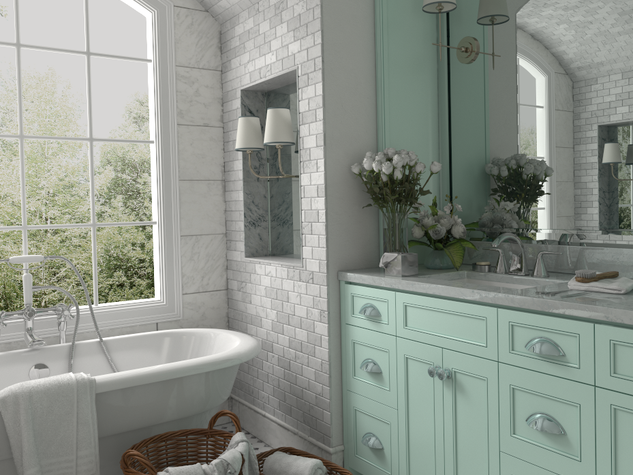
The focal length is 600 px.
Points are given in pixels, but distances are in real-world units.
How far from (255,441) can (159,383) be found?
1.26 m

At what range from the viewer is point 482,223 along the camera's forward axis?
330 cm

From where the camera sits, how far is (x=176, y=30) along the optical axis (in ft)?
12.9

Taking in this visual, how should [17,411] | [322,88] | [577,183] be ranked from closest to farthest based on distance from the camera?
1. [17,411]
2. [577,183]
3. [322,88]

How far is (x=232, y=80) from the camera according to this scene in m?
3.98

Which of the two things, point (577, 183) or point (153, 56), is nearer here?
point (577, 183)

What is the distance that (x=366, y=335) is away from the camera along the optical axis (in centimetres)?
304

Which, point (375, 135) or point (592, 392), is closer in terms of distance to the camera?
point (592, 392)

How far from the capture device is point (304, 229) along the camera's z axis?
10.9 feet

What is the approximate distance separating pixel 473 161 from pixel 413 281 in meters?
0.95

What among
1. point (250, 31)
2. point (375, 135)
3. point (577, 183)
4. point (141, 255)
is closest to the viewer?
point (577, 183)

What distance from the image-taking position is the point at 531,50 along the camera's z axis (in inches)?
117

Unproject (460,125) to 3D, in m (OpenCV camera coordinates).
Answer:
(0.82, -0.63, 3.39)

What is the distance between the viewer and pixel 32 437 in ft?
7.97

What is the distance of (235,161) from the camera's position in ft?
13.1

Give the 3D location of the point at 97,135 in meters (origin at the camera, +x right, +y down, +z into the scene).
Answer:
(-3.11, -1.45, 8.59)

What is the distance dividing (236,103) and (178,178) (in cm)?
62

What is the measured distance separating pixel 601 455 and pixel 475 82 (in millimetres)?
2031

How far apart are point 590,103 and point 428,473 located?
184cm

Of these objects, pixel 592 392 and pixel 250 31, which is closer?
pixel 592 392

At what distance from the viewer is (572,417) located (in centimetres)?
210

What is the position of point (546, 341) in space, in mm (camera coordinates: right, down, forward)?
(826, 371, 2162)

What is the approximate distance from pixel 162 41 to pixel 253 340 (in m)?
2.01
